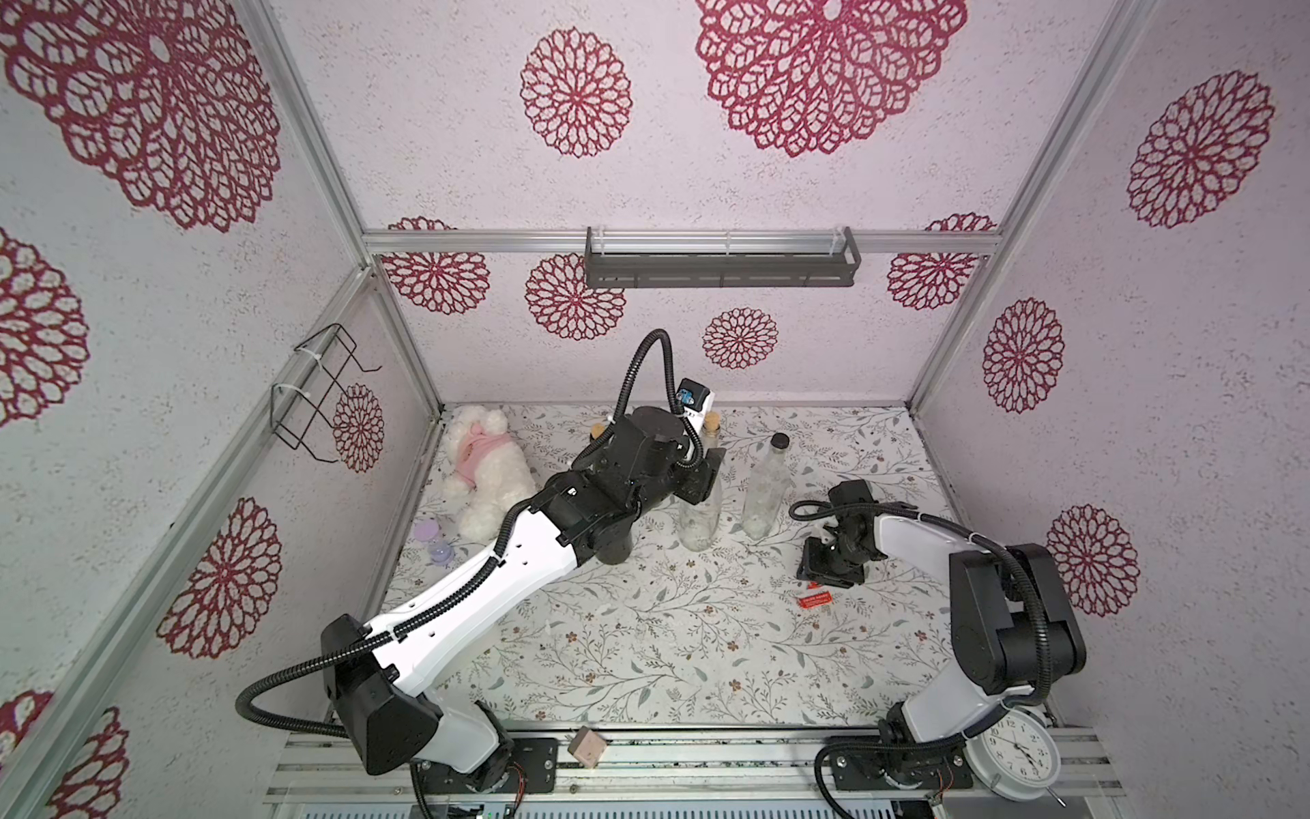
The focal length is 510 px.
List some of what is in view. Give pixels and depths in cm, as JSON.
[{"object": "small wooden block", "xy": [588, 746], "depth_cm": 75.4}]
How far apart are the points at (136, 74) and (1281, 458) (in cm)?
130.5
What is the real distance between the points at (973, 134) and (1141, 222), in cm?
28.3
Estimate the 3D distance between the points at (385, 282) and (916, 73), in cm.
98.5
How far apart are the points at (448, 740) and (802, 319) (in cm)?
98.8
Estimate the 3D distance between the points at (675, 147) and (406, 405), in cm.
79.8
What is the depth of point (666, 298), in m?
1.07
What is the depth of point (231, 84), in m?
0.68
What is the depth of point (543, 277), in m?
1.02
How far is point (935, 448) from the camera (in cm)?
122.3
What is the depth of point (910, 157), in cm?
85.8
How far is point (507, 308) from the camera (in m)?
1.08
